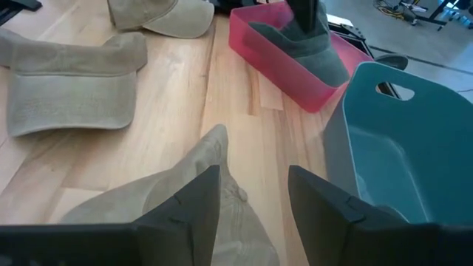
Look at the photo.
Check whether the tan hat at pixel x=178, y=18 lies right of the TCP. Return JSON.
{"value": false}

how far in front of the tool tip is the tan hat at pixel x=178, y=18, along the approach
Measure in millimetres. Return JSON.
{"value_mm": 414}

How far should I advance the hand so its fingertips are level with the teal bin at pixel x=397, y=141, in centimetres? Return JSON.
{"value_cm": 29.3}

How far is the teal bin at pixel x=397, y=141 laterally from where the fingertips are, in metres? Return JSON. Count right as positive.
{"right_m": 0.275}

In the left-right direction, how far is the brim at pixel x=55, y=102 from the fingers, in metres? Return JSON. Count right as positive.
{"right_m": -0.210}

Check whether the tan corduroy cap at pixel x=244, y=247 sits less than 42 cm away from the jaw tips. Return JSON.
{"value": true}

